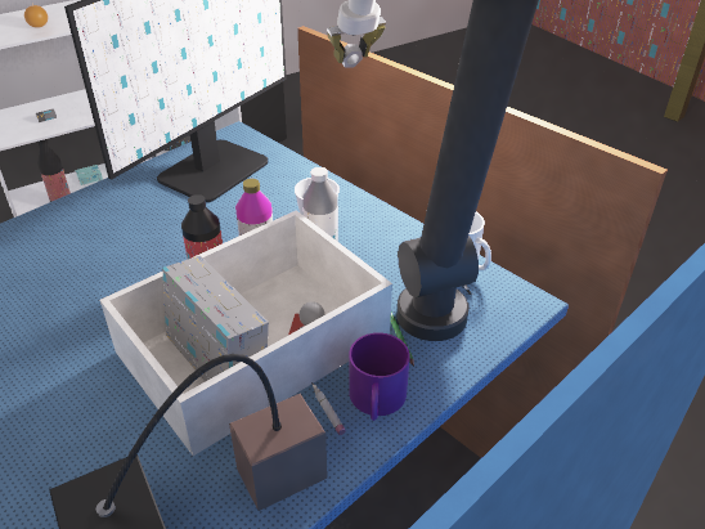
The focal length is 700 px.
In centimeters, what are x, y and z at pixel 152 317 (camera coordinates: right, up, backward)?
(-33.5, -8.8, -115.0)

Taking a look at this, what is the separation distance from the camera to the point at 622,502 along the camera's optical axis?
1141 mm

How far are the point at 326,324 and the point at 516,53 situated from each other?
47.1cm

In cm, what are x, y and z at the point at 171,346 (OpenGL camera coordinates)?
(-30.4, -13.8, -115.8)

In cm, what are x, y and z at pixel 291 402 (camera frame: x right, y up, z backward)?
(-8.3, -18.7, -94.1)

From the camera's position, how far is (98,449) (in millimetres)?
1004

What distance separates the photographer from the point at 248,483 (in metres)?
0.926

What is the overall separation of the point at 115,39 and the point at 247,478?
79.9 centimetres

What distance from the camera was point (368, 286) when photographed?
1148 millimetres

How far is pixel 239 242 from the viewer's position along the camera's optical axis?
47.03 inches

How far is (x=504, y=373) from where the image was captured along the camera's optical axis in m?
1.816

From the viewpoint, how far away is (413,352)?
1.158 meters

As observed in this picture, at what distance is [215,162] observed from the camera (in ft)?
5.208

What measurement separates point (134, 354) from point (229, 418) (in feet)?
0.574

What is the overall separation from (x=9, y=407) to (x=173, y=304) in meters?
0.295

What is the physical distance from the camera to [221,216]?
1448 mm
